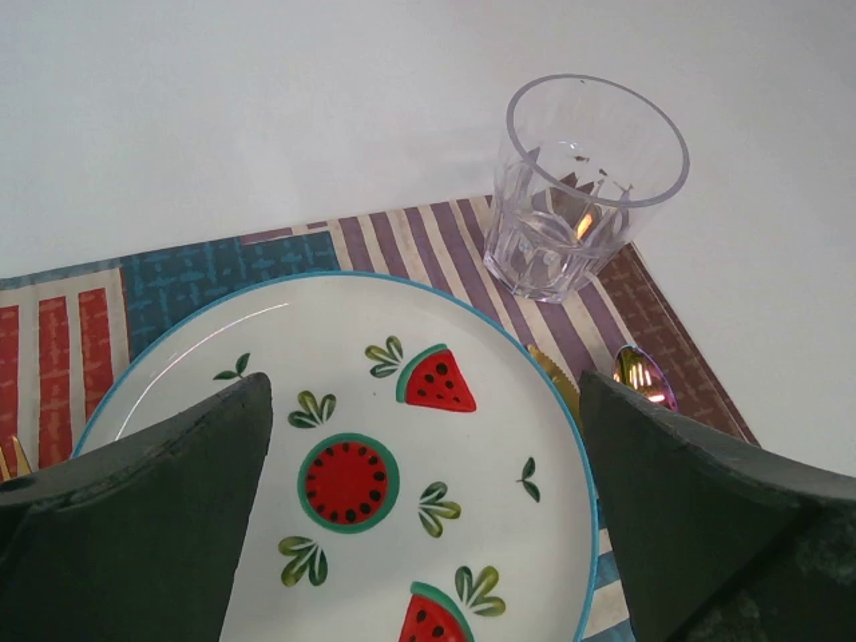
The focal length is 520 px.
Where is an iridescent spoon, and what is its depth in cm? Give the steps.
Position in the image: (637, 371)
Edges: (616, 358), (671, 390)
Span in pixels = √((671 − 616)² + (390 − 358)²) = 64 px
Physical span ≈ 3.3 cm
Depth = focal length × physical span / span in pixels = 520 × 3.3 / 64 = 26.8 cm
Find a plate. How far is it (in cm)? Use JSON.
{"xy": [423, 511], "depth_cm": 21.8}
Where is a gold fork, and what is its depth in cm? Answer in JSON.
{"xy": [22, 455], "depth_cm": 21.2}
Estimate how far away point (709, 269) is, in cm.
32.3
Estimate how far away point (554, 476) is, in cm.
22.9
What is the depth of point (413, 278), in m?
0.285
